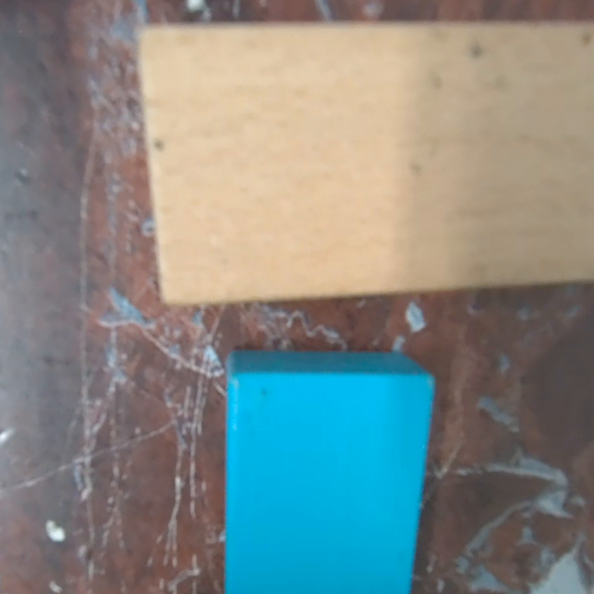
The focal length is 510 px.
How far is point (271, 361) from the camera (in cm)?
7.4
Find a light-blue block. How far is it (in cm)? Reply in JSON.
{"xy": [325, 416], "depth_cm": 7.1}
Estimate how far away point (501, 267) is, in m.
0.07
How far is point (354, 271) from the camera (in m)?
0.07
